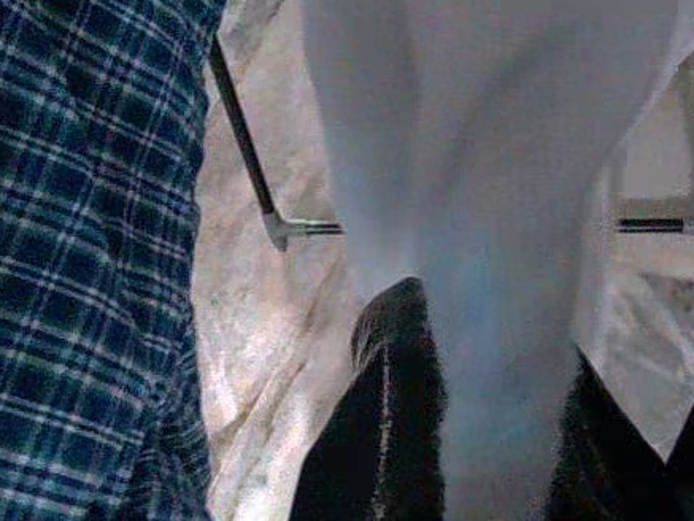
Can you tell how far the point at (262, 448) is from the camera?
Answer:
76.7 centimetres
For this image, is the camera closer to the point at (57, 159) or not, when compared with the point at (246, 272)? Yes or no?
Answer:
yes
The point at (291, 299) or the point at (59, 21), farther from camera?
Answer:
the point at (291, 299)
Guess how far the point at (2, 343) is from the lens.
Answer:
19.7 centimetres
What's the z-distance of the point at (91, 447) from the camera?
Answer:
20.1 centimetres
